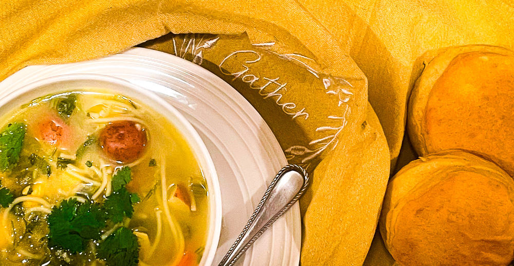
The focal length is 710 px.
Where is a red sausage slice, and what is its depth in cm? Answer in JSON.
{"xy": [123, 141], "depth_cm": 38.2}
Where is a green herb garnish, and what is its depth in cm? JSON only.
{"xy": [75, 225], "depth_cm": 37.6}
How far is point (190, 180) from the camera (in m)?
0.389
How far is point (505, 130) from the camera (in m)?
0.442
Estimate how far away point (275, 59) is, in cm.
44.2
